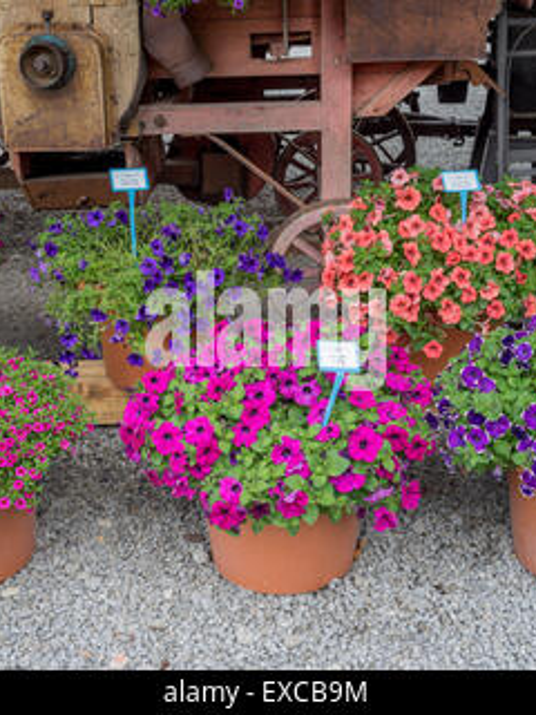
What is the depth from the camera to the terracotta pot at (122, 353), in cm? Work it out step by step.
Edge pixels: (99, 336), (139, 381)
Actual size parallel to the image plane: about 24.3 cm
Apparent size = sqrt((139 - 99)^2 + (381 - 336)^2) = 60 px
Focal length: about 920 px
Distance = focal length * actual size / apparent size = 920 * 24.3 / 60 = 372.6 cm
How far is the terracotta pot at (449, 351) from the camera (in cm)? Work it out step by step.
Edge pixels: (468, 332), (424, 376)
Actual size parallel to the image plane: about 24.4 cm
Apparent size = sqrt((468 - 424)^2 + (376 - 332)^2) = 62 px
Distance = focal length * actual size / apparent size = 920 * 24.4 / 62 = 362.1 cm
